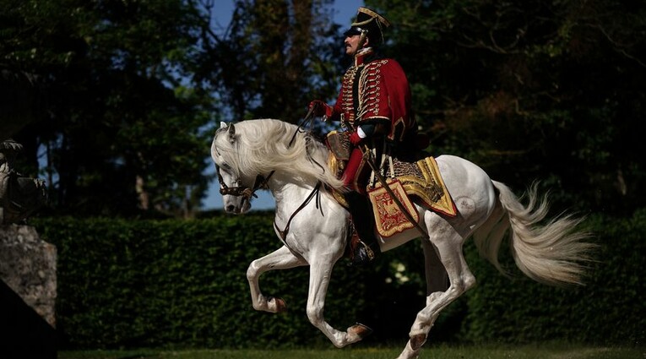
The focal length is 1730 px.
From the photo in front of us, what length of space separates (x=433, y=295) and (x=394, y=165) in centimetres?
125

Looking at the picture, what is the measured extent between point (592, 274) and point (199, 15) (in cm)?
1552

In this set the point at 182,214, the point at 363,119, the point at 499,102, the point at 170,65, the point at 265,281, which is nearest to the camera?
the point at 363,119

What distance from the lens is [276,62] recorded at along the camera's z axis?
112 feet

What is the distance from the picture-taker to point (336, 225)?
45.6 feet

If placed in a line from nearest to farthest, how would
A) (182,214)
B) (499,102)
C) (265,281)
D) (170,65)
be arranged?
(265,281) < (499,102) < (170,65) < (182,214)

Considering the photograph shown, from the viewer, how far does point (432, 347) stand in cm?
2350

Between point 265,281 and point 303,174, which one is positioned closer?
point 303,174

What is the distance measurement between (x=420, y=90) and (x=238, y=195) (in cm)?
2154

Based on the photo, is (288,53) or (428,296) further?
(288,53)

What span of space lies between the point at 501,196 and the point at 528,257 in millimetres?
641

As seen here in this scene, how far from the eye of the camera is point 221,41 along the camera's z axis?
37.6 meters

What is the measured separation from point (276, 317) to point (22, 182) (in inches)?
609

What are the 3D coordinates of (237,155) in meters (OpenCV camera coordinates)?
(-0.70, -0.19, 14.09)

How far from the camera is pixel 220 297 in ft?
88.7

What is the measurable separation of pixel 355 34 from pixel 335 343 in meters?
2.56

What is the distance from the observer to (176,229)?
89.6ft

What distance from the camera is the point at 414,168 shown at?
14.2m

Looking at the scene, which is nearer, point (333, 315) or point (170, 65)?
point (333, 315)

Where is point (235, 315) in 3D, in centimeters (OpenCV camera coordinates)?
(-138, 213, 2711)

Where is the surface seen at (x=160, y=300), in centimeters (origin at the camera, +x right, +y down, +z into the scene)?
(-254, 189, 2706)

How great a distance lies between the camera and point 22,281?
20.4m

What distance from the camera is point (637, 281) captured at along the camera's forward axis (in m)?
26.2
